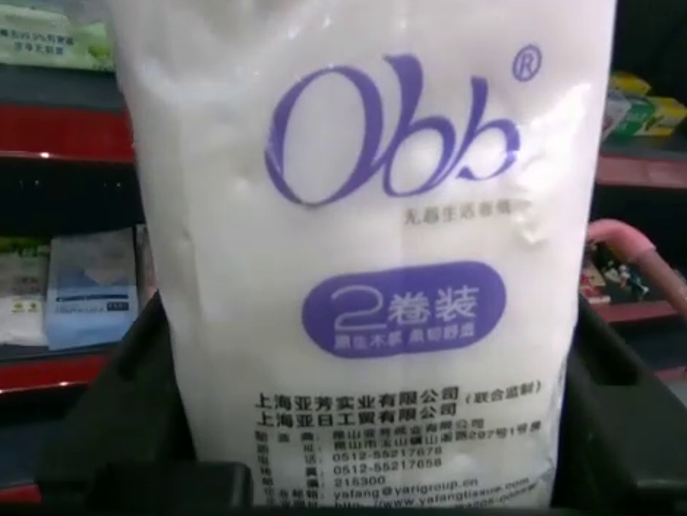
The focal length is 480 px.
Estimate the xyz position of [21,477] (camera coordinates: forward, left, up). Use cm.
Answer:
(85.5, 60.1, -40.9)

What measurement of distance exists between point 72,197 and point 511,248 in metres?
0.853

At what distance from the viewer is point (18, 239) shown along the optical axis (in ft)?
2.396

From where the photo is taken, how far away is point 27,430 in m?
0.914

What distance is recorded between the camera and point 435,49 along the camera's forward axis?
0.057 m

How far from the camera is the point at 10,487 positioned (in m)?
0.854

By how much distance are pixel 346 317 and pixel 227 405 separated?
0.024 m

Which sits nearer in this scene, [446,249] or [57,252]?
[446,249]

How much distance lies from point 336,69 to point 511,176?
2.6 centimetres

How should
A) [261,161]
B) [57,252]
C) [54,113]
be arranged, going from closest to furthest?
[261,161] < [54,113] < [57,252]

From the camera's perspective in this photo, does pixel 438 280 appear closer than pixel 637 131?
Yes

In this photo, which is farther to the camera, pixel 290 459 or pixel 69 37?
pixel 69 37

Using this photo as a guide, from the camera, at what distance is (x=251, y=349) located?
68 millimetres

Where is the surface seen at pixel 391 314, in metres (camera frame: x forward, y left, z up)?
(0.066, -0.006, -0.008)

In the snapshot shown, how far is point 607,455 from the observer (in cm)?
7.2

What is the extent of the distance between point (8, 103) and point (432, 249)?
0.415 meters

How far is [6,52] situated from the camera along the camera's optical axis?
1.222 feet

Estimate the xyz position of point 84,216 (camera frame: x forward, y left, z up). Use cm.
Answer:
(79.1, 44.4, 7.1)

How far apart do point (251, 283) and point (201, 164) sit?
17 mm

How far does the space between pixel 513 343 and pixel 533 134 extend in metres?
0.030

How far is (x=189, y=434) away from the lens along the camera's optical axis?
0.263ft

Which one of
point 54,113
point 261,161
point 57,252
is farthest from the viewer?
point 57,252

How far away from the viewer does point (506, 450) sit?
7.7 cm
